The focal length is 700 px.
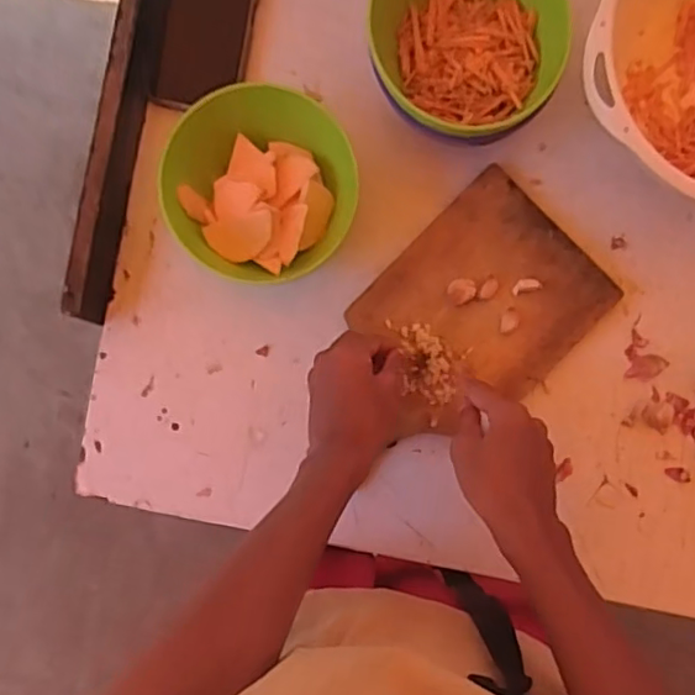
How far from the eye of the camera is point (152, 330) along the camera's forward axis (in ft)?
2.165

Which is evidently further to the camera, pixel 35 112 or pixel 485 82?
pixel 35 112

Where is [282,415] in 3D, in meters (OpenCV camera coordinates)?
(-0.056, 0.064, 0.639)

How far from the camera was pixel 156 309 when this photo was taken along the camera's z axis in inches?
26.04

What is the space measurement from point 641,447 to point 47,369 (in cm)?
122.4

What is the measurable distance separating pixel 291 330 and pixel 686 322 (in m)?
0.352

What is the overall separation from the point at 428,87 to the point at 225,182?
0.593 ft

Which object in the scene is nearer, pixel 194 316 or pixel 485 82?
pixel 485 82

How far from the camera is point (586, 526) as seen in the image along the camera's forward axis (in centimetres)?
59.4

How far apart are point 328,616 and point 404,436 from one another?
0.193 meters

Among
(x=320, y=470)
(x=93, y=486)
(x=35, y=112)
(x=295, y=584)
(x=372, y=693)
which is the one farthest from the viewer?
(x=35, y=112)

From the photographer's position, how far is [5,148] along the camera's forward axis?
154.8 cm

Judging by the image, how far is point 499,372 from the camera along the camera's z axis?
60.8 cm

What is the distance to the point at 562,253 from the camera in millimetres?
618

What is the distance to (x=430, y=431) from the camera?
61.4cm

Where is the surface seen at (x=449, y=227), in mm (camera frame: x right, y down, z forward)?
(92, -100, 630)

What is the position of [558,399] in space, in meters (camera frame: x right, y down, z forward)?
(0.190, 0.047, 0.612)

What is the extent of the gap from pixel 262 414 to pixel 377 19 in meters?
0.324

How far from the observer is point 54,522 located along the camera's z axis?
1424 millimetres

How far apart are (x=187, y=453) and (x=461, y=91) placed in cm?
38.3

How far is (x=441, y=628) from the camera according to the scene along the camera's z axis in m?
0.460

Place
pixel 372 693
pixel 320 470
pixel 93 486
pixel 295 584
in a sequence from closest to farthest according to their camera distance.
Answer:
pixel 372 693, pixel 295 584, pixel 320 470, pixel 93 486

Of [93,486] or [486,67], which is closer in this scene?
[486,67]
